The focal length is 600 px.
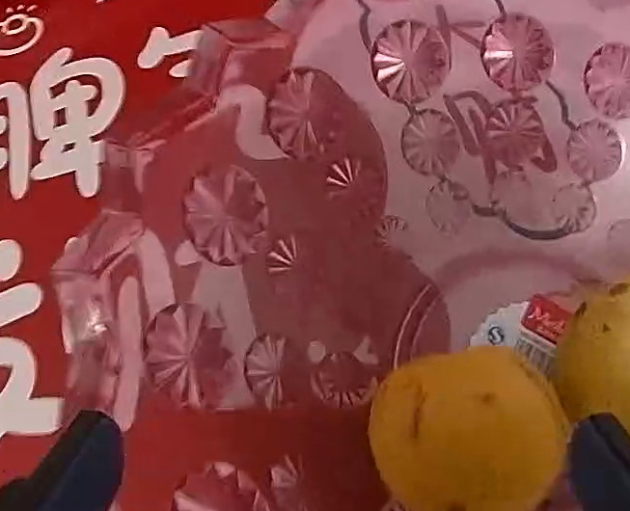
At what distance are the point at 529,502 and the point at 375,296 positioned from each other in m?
0.090

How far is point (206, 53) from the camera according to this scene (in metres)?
0.161

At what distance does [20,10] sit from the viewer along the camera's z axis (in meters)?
0.260

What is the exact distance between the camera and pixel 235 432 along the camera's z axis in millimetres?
152

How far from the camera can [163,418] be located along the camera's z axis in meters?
0.135

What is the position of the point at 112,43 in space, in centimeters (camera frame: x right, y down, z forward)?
(-9.4, -9.8, 25.2)

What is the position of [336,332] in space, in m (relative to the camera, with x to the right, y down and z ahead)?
(0.007, 0.026, 0.199)

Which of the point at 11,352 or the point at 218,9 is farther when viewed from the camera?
the point at 218,9

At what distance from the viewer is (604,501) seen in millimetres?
91

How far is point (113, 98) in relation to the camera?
0.784 ft

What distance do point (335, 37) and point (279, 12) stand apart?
21 millimetres

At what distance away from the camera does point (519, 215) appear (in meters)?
0.222

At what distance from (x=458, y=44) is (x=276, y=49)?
0.069 metres

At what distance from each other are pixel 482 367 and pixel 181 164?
0.096 meters

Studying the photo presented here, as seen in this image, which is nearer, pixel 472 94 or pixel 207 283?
pixel 207 283

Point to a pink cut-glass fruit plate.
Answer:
[536, 12]

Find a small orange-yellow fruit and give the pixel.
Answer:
[464, 441]

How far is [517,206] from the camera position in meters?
0.222

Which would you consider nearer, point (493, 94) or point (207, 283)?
point (207, 283)
